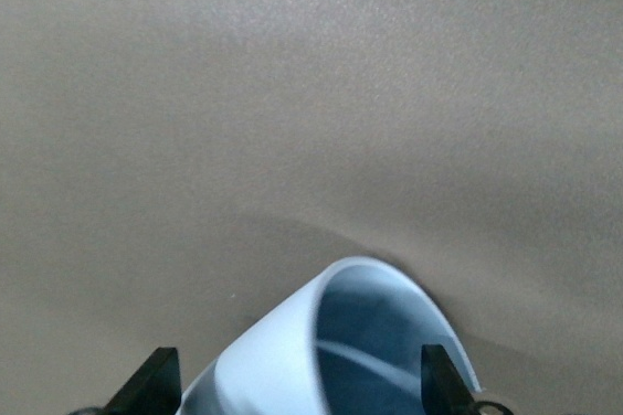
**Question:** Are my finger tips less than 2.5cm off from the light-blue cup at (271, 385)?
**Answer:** no

